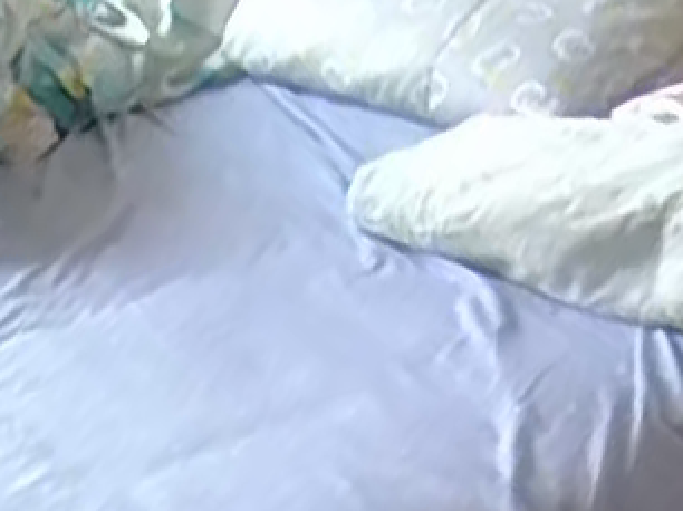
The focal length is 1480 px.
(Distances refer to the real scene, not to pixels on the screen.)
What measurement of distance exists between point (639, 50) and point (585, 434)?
53.9 cm

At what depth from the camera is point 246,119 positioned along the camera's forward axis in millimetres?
1621

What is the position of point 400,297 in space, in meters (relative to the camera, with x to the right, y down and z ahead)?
(0.049, 0.035, 1.225)

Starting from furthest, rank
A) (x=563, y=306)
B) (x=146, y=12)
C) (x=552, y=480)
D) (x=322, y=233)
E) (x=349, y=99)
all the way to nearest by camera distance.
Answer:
1. (x=146, y=12)
2. (x=349, y=99)
3. (x=322, y=233)
4. (x=563, y=306)
5. (x=552, y=480)

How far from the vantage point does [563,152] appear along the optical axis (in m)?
1.23

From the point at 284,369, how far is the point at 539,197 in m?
0.25

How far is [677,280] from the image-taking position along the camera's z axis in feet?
3.66

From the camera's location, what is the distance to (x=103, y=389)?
1129 mm

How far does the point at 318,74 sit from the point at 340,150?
0.11 metres

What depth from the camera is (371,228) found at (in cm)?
130.0

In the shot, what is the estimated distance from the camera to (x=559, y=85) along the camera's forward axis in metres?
1.42

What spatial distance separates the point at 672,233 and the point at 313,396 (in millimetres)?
294

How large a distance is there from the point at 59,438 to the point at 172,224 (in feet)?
1.18

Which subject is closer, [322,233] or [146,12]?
[322,233]

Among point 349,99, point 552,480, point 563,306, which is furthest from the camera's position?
point 349,99

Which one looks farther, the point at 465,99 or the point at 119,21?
the point at 119,21

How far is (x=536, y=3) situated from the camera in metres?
1.50

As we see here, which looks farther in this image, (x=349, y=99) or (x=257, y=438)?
(x=349, y=99)

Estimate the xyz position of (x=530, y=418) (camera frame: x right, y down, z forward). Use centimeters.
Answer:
(13.3, 11.5, 104.3)

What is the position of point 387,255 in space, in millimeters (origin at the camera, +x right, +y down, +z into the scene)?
(40, 0, 1281)

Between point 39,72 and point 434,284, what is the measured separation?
1.870 ft

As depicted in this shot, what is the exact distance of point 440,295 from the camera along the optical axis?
1.22 meters

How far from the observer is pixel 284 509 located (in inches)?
38.01
